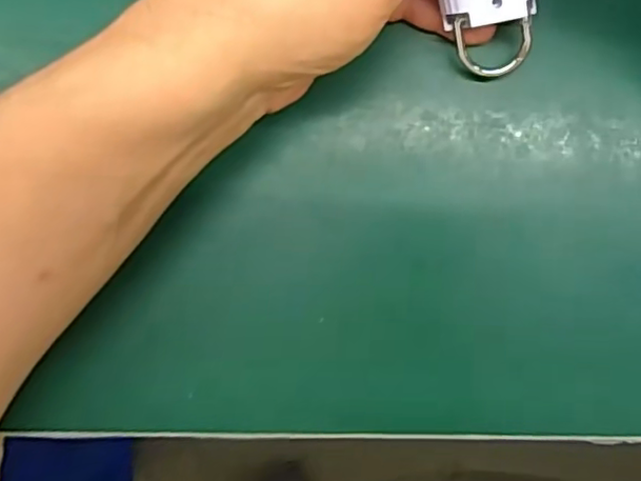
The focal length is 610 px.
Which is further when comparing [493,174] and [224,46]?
[493,174]

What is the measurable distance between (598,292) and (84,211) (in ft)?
0.668

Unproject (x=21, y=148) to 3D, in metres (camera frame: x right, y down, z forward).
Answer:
(-0.079, -0.028, 0.196)

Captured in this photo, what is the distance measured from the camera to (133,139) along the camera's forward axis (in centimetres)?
19.4

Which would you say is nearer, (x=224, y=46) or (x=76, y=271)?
(x=224, y=46)

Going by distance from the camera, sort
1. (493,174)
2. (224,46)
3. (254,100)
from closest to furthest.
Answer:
(224,46) < (254,100) < (493,174)

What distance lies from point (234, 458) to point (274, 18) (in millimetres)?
313

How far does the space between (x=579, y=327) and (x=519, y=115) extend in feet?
0.328

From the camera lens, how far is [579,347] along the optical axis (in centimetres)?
26.9

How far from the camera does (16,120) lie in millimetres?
197

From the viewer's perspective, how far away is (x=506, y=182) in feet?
0.870

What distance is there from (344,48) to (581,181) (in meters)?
0.133

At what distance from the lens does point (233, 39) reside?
183 mm

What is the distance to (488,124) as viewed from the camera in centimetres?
26.0

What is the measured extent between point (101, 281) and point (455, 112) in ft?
0.487

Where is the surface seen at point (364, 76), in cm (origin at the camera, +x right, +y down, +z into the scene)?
(1.9, -7.1, 25.9)

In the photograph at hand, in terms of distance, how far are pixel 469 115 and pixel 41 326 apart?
17.4cm

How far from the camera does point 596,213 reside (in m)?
0.261

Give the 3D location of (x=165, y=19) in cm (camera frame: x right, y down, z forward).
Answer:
(-4.4, -6.6, 18.9)

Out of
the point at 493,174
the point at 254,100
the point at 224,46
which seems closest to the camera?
the point at 224,46

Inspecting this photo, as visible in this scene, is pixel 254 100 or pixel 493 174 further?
pixel 493 174

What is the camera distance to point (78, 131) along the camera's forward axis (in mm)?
193

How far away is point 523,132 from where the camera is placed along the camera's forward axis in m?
0.258
